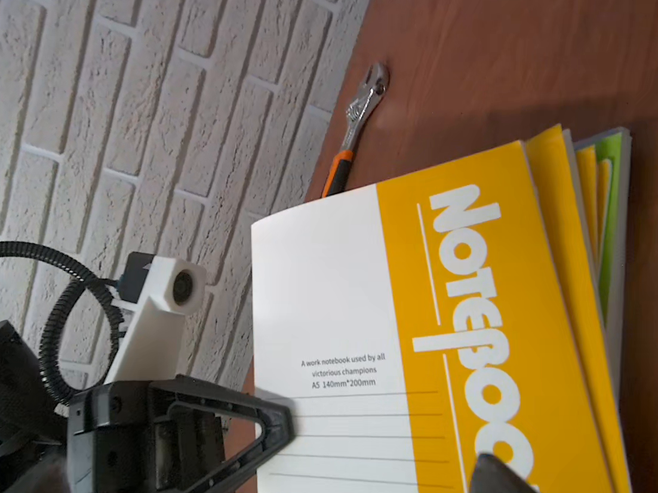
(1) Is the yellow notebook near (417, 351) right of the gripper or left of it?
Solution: Right, I think.
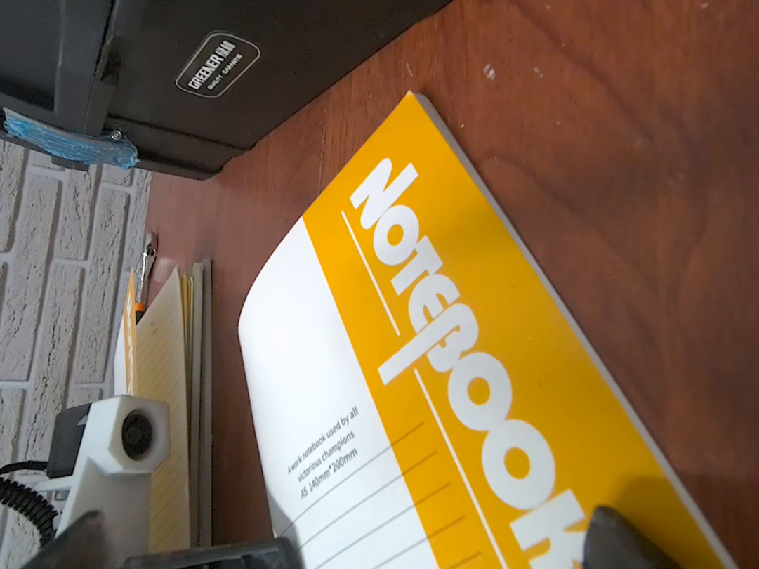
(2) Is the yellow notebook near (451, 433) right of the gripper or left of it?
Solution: Right, I think.
